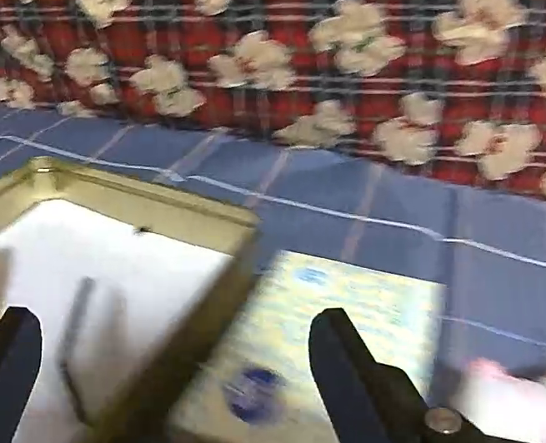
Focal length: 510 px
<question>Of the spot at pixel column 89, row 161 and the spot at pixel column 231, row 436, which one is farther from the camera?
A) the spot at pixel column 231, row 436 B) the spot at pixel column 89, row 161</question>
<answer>B</answer>
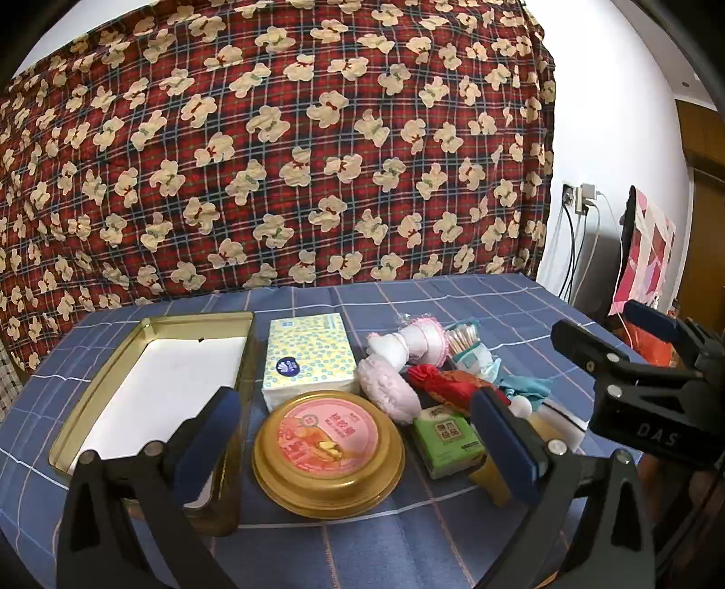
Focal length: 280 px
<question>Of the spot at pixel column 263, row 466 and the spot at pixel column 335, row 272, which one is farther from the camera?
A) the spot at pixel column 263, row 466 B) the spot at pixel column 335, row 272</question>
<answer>B</answer>
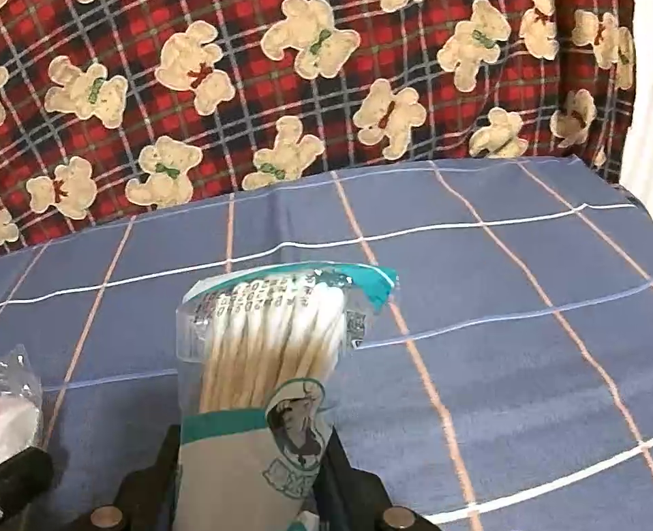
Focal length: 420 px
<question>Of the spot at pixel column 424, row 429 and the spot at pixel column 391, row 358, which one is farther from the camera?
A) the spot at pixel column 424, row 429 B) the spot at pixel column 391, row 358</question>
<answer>B</answer>
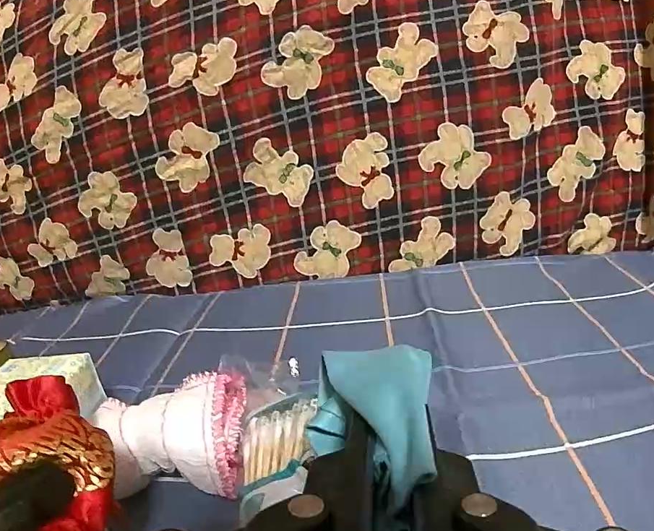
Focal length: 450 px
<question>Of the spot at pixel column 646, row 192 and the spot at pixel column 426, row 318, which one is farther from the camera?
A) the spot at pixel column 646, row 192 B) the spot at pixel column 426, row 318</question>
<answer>A</answer>
